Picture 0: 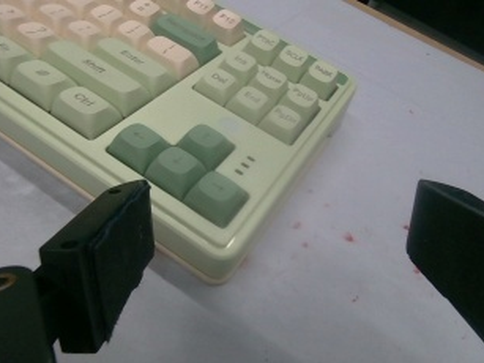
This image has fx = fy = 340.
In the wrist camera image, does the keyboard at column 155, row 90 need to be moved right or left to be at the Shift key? left
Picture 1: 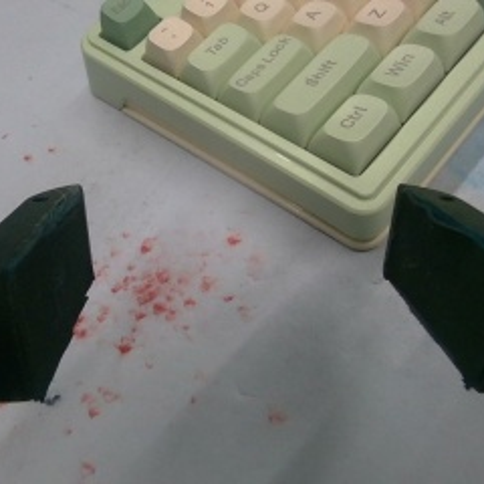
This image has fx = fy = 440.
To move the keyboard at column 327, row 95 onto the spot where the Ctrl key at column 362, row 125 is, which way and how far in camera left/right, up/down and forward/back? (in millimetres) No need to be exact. right: 8 / down: 11 / back: 8
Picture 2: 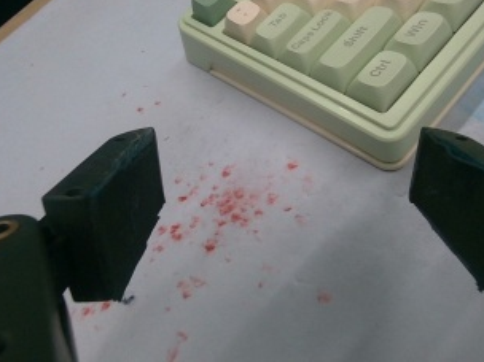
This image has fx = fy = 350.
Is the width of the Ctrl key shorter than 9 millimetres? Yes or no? no
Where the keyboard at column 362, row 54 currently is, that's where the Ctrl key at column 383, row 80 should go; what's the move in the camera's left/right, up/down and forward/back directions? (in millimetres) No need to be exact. left: 5 / up: 13 / forward: 10
